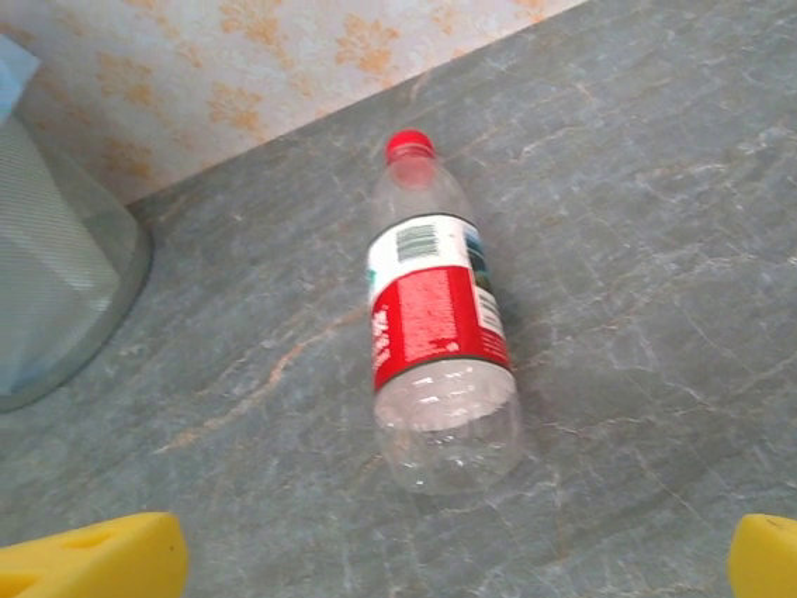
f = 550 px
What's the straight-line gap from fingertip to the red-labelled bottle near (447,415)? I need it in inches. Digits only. 5.3
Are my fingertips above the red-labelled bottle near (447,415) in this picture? no
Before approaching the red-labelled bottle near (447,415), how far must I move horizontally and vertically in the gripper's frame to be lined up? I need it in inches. left by 0.1, down by 2.3
